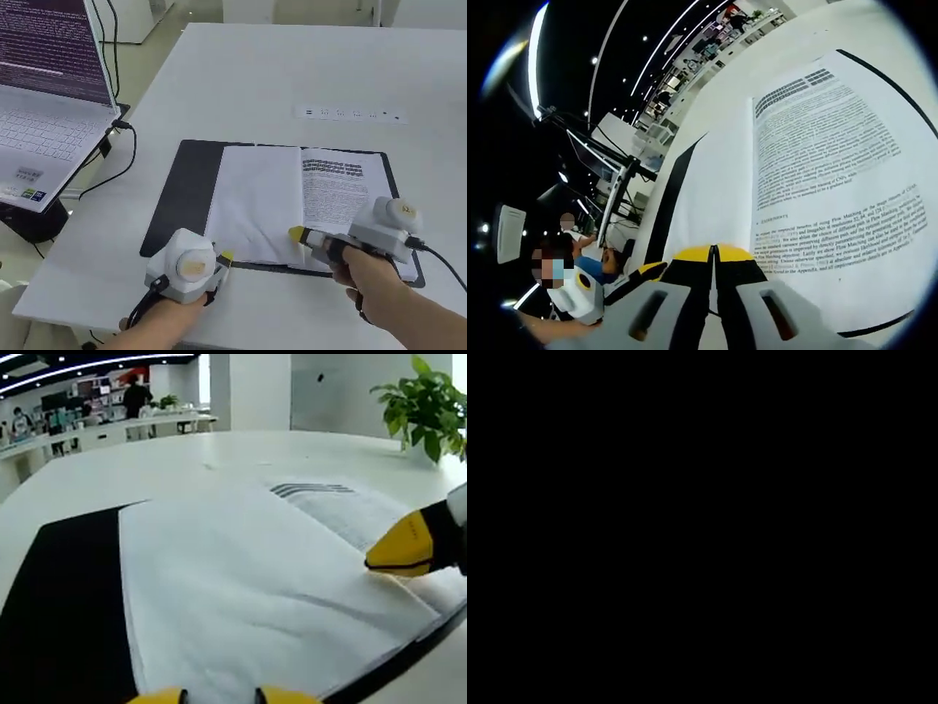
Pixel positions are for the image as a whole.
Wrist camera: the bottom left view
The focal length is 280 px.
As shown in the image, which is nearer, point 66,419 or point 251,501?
point 251,501

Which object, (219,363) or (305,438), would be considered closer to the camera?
(305,438)

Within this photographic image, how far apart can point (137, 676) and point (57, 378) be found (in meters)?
7.367

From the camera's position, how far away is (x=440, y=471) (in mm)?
684

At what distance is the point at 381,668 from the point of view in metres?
0.124

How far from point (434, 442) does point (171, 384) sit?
6.887 m

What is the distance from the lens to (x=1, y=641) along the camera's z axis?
0.131 metres

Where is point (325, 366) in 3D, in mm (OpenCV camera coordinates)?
(1149, -2058, 2880)

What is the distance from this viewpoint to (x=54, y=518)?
1.056 ft

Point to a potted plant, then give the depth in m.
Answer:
(427, 408), 0.643 m

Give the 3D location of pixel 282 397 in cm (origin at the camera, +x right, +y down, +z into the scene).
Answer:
(56.0, -150.1, 285.9)

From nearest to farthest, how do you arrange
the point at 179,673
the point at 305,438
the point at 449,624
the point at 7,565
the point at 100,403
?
1. the point at 179,673
2. the point at 449,624
3. the point at 7,565
4. the point at 305,438
5. the point at 100,403

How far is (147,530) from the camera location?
0.272 m

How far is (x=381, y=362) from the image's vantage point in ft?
7.227

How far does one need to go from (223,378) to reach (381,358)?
1704mm

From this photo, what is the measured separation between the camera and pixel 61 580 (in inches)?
7.81

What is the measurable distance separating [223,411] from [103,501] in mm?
2743

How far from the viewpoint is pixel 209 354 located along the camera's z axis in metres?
2.806
